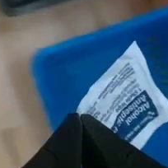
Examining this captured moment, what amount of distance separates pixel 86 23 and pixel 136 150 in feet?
0.499

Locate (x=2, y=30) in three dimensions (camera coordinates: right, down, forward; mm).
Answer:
(-60, -39, 190)

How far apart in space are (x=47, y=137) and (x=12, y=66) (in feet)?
0.203

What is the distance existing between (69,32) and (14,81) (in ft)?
0.188

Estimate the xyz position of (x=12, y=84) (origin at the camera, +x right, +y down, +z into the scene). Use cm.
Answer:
(-5.3, 0.0, 19.6)

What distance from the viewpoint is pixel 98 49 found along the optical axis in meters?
0.207

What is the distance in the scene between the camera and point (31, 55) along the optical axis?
0.653 ft

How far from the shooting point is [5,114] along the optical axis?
19.6 centimetres

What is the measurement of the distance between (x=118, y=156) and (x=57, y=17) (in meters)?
0.152

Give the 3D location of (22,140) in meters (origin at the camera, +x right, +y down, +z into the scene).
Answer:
(-0.047, 0.043, 0.202)

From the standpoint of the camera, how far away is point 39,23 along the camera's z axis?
0.654ft

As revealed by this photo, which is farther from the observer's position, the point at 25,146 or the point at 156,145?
the point at 156,145

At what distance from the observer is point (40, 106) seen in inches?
8.05

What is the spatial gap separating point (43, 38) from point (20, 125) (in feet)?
0.225

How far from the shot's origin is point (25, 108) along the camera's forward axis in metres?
0.200

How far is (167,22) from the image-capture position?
0.605ft

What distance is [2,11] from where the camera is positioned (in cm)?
18.7

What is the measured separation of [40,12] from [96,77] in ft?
0.219

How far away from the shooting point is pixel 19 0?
190 millimetres
